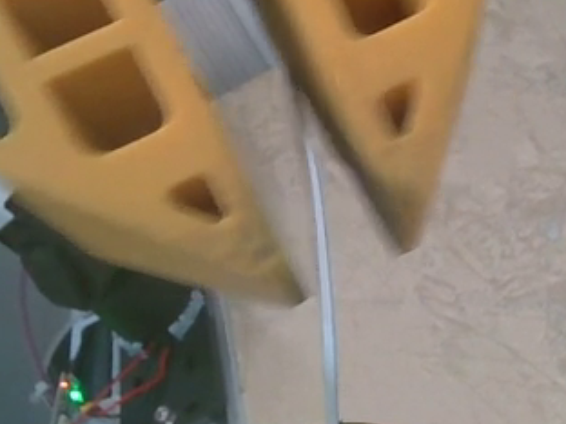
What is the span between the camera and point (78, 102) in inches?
3.40

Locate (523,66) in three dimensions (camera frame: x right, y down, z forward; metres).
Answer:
(0.181, -0.110, 0.524)

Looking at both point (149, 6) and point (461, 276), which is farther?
point (461, 276)

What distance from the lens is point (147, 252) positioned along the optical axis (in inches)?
3.53

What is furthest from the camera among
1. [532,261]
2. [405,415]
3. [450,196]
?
[450,196]

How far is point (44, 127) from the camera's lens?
0.082 metres

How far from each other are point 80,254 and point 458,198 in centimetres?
23.8

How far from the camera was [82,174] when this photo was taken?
0.269ft

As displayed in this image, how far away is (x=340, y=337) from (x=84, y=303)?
0.509ft

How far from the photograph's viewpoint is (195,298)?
49.8 cm

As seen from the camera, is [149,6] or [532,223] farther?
[532,223]

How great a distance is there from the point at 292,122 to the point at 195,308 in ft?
0.647

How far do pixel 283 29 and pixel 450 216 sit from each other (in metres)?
0.370

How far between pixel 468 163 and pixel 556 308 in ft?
0.448

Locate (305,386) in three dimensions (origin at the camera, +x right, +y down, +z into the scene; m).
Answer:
(0.014, 0.104, 0.425)

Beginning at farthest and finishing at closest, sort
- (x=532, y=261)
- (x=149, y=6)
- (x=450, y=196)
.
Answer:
(x=450, y=196), (x=532, y=261), (x=149, y=6)

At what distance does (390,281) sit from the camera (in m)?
0.447

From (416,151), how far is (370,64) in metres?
0.011

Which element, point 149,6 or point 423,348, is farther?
point 423,348

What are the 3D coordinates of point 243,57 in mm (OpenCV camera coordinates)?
(-40, -162, 747)

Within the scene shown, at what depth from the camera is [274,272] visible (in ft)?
0.276

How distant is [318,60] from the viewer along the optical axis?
0.272 ft

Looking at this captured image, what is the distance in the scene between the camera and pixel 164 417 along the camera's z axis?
0.444 metres
